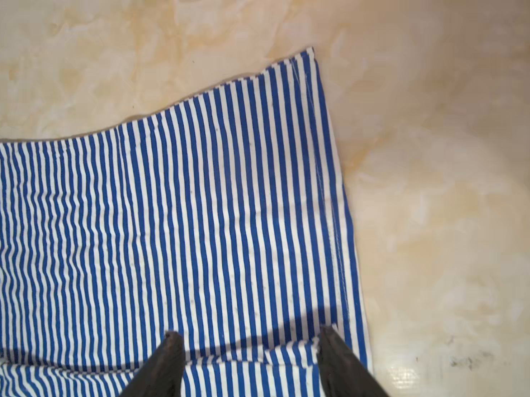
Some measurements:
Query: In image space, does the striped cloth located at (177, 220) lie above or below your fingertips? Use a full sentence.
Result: In the image, the striped cloth located at (177, 220) is above the fingertips.
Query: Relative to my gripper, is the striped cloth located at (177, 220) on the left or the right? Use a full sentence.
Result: The side of the gripper that the striped cloth located at (177, 220) is on is the left.
